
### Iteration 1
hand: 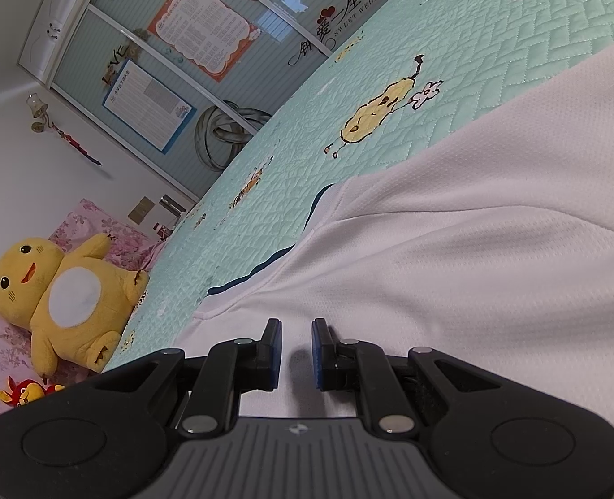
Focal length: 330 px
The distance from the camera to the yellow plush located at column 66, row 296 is 35.0 in.
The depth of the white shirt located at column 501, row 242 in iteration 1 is 3.9 in.

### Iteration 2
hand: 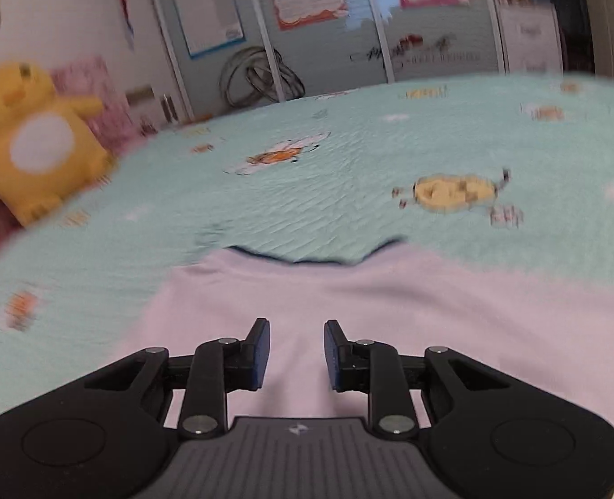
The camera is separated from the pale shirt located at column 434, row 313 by 7.5 in.
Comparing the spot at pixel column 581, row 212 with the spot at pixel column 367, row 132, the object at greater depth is the spot at pixel column 367, row 132.

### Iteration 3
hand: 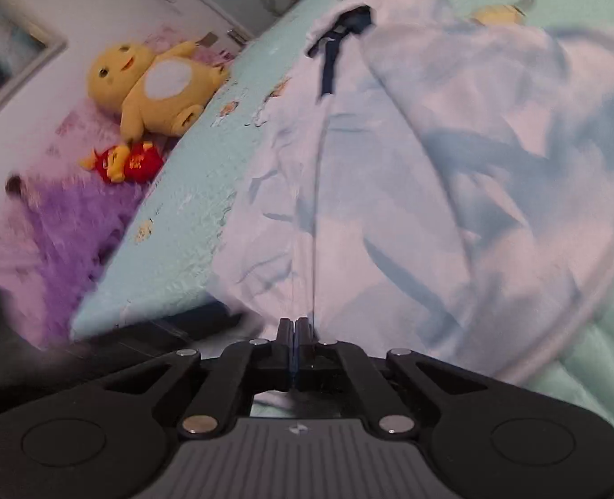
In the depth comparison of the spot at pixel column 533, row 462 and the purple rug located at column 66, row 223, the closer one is the spot at pixel column 533, row 462.
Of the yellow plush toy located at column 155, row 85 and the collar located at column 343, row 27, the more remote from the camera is the yellow plush toy.
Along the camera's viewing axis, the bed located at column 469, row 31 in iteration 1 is 8.8 in out.
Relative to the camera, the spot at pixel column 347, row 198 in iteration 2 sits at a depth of 14.0 in.
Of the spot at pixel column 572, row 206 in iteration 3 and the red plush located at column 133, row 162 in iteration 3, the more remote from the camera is the red plush located at column 133, row 162 in iteration 3.
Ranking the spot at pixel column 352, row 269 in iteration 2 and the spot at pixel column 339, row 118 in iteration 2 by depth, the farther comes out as the spot at pixel column 339, row 118 in iteration 2.
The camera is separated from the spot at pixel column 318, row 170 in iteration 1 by 12.0 in.
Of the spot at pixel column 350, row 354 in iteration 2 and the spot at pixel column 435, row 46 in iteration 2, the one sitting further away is the spot at pixel column 435, row 46 in iteration 2.
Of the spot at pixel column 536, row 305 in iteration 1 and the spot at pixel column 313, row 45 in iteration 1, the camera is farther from the spot at pixel column 313, row 45 in iteration 1.
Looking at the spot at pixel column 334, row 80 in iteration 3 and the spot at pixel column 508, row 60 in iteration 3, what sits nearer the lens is the spot at pixel column 508, row 60 in iteration 3.
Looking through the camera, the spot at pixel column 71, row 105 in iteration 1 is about 71.5 in away.
